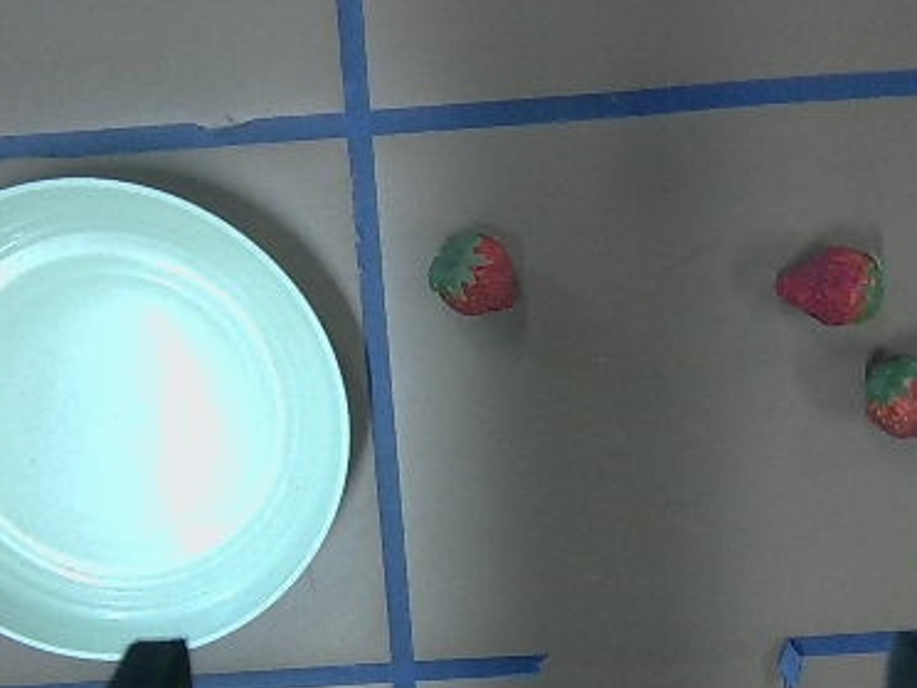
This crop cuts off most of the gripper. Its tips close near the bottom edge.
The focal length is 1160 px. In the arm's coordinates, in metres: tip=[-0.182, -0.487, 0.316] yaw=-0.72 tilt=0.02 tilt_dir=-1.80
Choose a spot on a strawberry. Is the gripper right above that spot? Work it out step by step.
Strawberry: at (836, 284)
Spot straight below the gripper: (493, 314)
Gap right in the image: about 0.129 m
Gap up in the image: about 0.012 m
Image right, in the arm's axes = (cos(yaw), sin(yaw)) = (cos(-0.72), sin(-0.72)) = (0.752, -0.659)
Image up, in the arm's axes = (-sin(yaw), cos(yaw)) = (0.659, 0.752)
Move = gap right * image right + gap up * image up = 0.129 * (0.752, -0.659) + 0.012 * (0.659, 0.752) = (0.105, -0.076) m
New position = tip + move = (-0.182, -0.487) + (0.105, -0.076) = (-0.077, -0.563) m
Length of the move = sqrt(0.105^2 + (-0.076)^2) = 0.130 m
Lined up (within 0.02 m)? 0.130 >= 0.02, so no
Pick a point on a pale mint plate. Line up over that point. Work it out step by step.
Pale mint plate: at (97, 400)
Spot straight below the gripper: (493, 314)
Gap right in the image: about -0.161 m
Gap up in the image: about -0.031 m
Image right, in the arm's axes = (cos(yaw), sin(yaw)) = (cos(-0.72), sin(-0.72)) = (0.752, -0.659)
Image up, in the arm's axes = (-sin(yaw), cos(yaw)) = (0.659, 0.752)
Move = gap right * image right + gap up * image up = -0.161 * (0.752, -0.659) + (-0.031) * (0.659, 0.752) = (-0.142, 0.083) m
New position = tip + move = (-0.182, -0.487) + (-0.142, 0.083) = (-0.324, -0.404) m
Length of the move = sqrt((-0.142)^2 + 0.083^2) = 0.164 m
Already lined up (within 0.02 m)? 0.164 >= 0.02, so no
